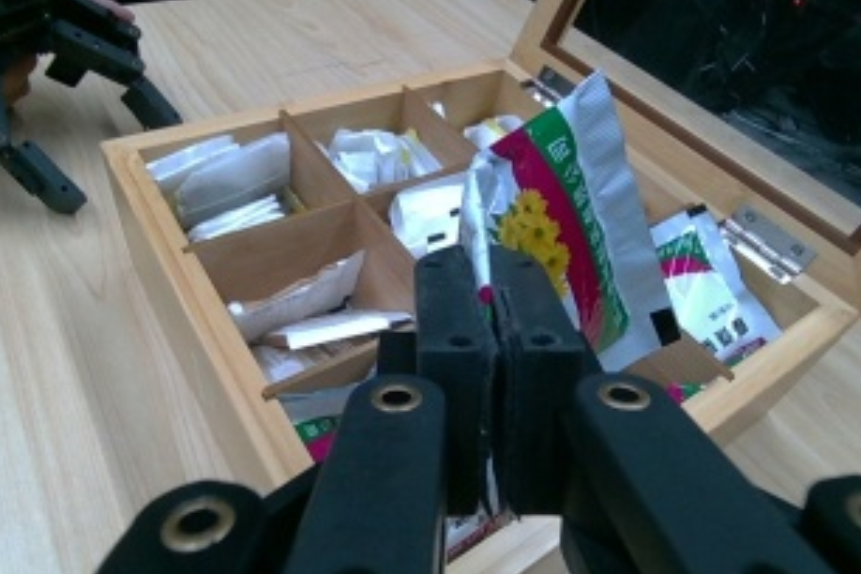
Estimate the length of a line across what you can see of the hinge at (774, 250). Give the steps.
Real size ≈ 3.6 cm
Edges: (729, 219), (800, 269)
Size in the image = sqrt((800 - 729)^2 + (269 - 219)^2) = 87 px
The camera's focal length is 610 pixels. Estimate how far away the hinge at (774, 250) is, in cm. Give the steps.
Distance = focal length * real size / size in the image = 610 * 3.6 / 87 = 25.2 cm
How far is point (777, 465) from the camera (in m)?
0.275
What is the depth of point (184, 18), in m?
0.507
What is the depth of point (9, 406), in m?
0.248
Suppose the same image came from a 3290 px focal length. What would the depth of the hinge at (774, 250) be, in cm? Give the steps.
Distance = focal length * real size / size in the image = 3290 * 3.6 / 87 = 136.1 cm
